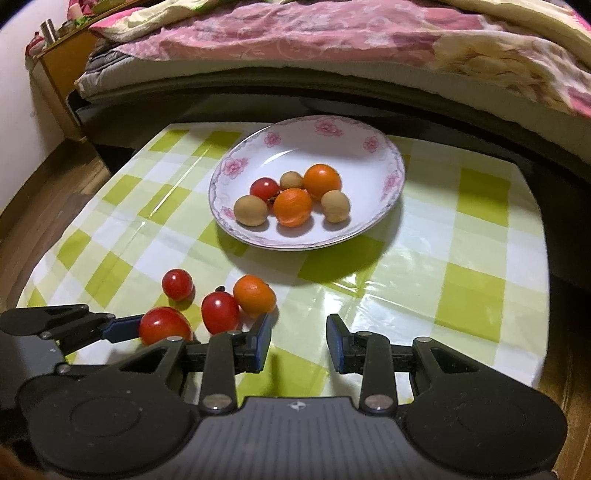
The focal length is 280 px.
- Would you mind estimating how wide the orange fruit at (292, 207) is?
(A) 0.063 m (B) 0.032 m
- (B) 0.032 m
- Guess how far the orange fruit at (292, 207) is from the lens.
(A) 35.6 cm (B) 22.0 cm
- (B) 22.0 cm
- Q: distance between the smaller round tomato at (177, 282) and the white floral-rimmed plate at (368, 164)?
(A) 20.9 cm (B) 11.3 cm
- (A) 20.9 cm
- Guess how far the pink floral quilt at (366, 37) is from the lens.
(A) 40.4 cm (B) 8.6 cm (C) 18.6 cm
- (C) 18.6 cm
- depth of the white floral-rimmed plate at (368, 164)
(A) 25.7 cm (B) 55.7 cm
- (A) 25.7 cm
